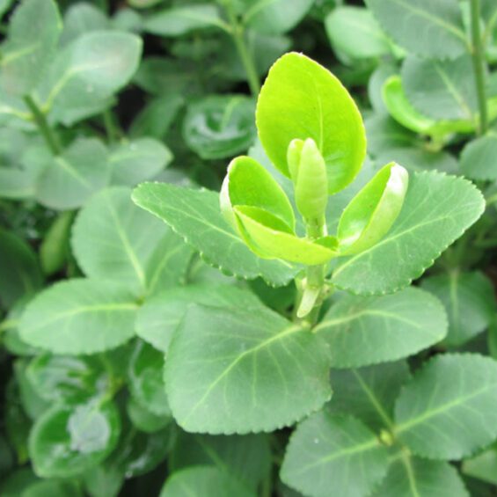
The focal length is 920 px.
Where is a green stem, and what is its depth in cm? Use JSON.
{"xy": [43, 125], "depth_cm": 27.5}
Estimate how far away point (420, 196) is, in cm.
17.3
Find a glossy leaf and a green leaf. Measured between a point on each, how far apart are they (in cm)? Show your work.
Glossy leaf: pixel (382, 326), depth ~ 19.5 cm
Green leaf: pixel (243, 372), depth ~ 17.3 cm
Gap across the image ~ 2.8 cm
Depth gap = 19.5 - 17.3 = 2.2 cm
Distance = sqrt(gap across the image**2 + depth gap**2) = sqrt(2.8**2 + 2.2**2) = 3.6 cm
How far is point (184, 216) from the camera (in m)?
0.17
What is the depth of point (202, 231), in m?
0.17
